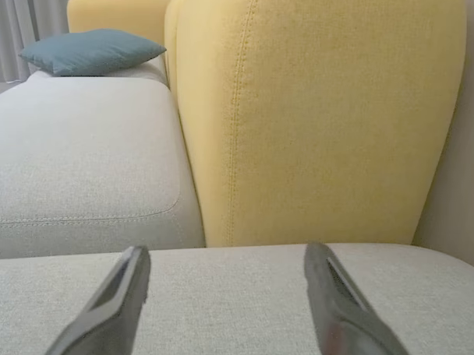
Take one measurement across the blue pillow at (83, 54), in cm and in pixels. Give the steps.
Actual span ≈ 52.6 cm
Edge pixels: (29, 62), (158, 44)
Span in pixels = √((158 − 29)² + (62 − 44)²) = 130 px
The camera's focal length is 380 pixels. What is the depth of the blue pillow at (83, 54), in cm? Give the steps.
Distance from the camera = focal length × actual span ÷ span in pixels = 380 × 52.6 ÷ 130 = 153.8 cm
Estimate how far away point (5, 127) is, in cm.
77.7
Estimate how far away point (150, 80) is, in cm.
141.3
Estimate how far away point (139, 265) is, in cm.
10.0
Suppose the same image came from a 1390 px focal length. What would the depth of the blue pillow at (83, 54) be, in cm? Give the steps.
Distance from the camera = focal length × actual span ÷ span in pixels = 1390 × 52.6 ÷ 130 = 562.4 cm
